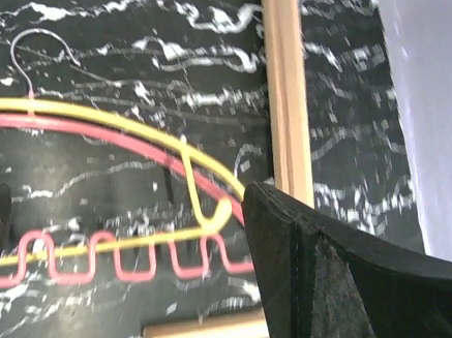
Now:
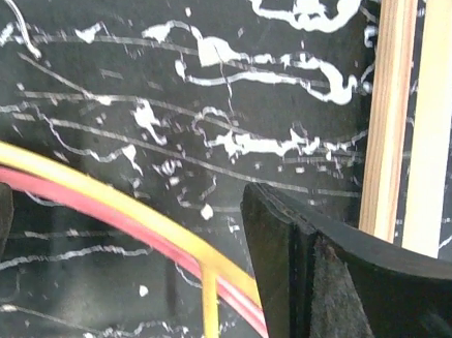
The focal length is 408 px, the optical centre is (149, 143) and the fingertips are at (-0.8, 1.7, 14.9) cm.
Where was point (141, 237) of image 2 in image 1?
[149, 156]
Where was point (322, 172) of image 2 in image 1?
[246, 112]
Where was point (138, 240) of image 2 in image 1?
[147, 158]
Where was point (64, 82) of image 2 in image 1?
[95, 77]
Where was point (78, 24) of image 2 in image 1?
[97, 45]
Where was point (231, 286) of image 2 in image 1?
[202, 177]
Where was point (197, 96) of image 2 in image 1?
[166, 75]
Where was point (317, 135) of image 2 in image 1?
[238, 88]
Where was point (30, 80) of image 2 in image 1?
[77, 78]
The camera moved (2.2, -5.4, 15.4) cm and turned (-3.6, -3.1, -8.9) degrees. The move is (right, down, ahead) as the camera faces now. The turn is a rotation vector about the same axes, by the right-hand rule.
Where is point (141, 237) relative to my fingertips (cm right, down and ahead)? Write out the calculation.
Same point in image 1: (149, 156)
Lens distortion: small
Corrected for the turn = (149, 156) rotated by (3.6, 3.1, 8.9) degrees = (171, 132)
Disparity in y = 132 - 237 = -105 px
Pixels from centre = 132 - 143 = -11 px
Depth = (focal length * move down - pixels from centre * move ahead) / disparity = (408 * (-5.4) - (-11) * 15.4) / (-105) = (-2203.2 - (-169.4)) / (-105) = -2033.8 / (-105) = 19.4 cm
Right of the camera = (x - centre x) * depth / focal length = (141 - 149) * 19.4 / 408 = -0.4 cm
Down from the camera = (y - centre y) * depth / focal length = (237 - 143) * 19.4 / 408 = 4.5 cm
From the fingertips = (right, down, depth) - fingertips = (-0.4, 4.5, 19.4) - (-0.8, 1.7, 14.9) = (0.4, 2.8, 4.5) cm
Between the fingers? no
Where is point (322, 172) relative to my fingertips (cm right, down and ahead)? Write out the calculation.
Same point in image 1: (246, 112)
Lens distortion: small
Corrected for the turn = (246, 112) rotated by (3.6, 3.1, 8.9) degrees = (276, 103)
Disparity in y = 103 - 172 = -69 px
Pixels from centre = 103 - 143 = -40 px
Depth = (focal length * move down - pixels from centre * move ahead) / disparity = (408 * (-5.4) - (-40) * 15.4) / (-69) = (-2203.2 - (-616)) / (-69) = -1587.2 / (-69) = 23.0 cm
Right of the camera = (x - centre x) * depth / focal length = (322 - 149) * 23.0 / 408 = 9.8 cm
Down from the camera = (y - centre y) * depth / focal length = (172 - 143) * 23.0 / 408 = 1.6 cm
From the fingertips = (right, down, depth) - fingertips = (9.8, 1.6, 23.0) - (-0.8, 1.7, 14.9) = (10.6, -0.1, 8.1) cm
Between the fingers? no
